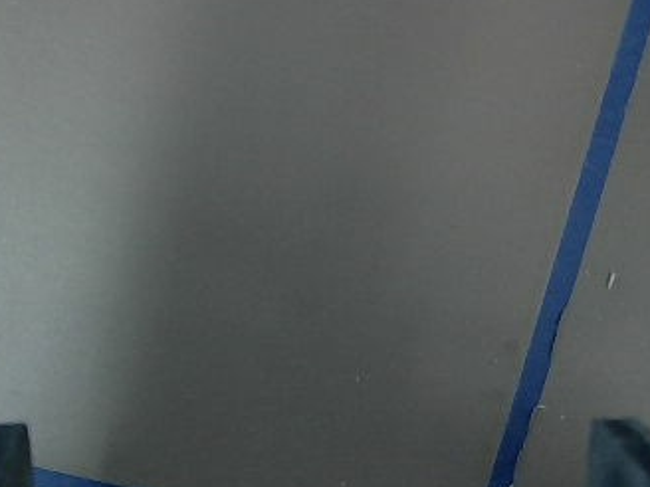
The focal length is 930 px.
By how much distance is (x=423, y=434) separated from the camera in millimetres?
361

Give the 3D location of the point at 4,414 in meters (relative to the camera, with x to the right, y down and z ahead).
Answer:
(-0.121, 0.065, 0.345)

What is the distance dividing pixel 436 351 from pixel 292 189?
8.3 centimetres

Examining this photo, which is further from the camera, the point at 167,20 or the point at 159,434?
the point at 159,434

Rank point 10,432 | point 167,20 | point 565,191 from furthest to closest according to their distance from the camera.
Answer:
point 565,191
point 167,20
point 10,432

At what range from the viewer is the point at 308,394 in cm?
35.5

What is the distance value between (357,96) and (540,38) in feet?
0.23

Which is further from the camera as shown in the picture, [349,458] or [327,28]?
[349,458]

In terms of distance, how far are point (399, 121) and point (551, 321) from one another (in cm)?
9.6

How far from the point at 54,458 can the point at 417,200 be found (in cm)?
16.8

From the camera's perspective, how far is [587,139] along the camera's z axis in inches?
13.75

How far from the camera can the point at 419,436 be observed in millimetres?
361

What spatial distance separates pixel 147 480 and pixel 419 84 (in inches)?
7.13

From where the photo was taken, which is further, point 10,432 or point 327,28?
point 327,28

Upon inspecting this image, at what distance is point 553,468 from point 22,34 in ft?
0.85

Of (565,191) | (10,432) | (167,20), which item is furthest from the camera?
(565,191)

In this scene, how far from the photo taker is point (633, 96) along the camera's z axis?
348 mm

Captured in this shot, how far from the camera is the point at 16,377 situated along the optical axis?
13.51 inches

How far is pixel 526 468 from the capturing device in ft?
1.21

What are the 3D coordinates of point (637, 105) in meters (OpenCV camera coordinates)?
(0.114, -0.051, 0.349)

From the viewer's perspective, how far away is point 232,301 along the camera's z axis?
0.35m

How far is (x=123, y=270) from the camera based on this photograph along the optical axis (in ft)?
1.12

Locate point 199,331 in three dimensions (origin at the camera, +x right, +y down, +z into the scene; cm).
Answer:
(-4.7, 3.3, 34.7)
